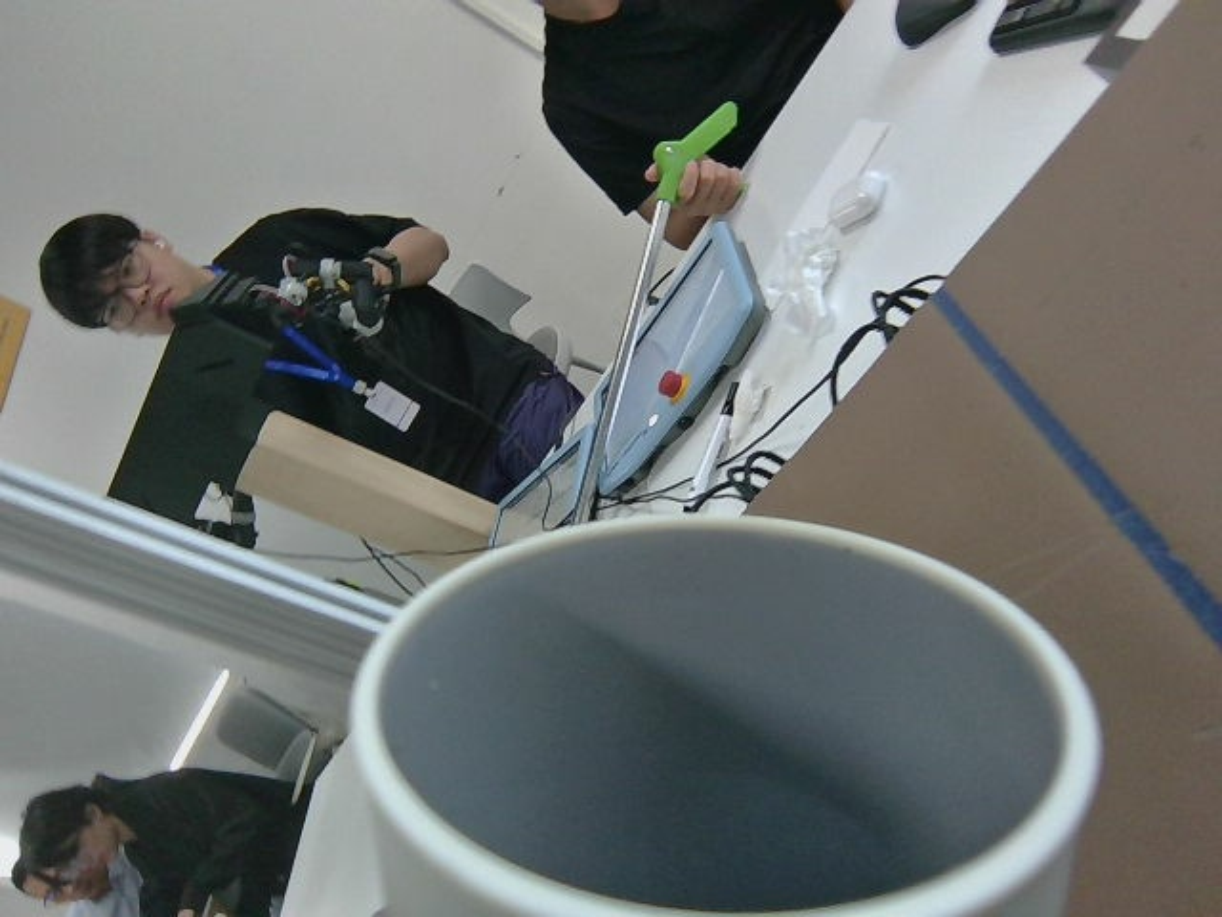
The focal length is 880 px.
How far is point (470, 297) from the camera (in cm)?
174.3
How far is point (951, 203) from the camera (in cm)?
70.5
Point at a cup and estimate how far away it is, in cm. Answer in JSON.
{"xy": [690, 717], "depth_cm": 16.0}
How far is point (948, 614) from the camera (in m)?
0.131
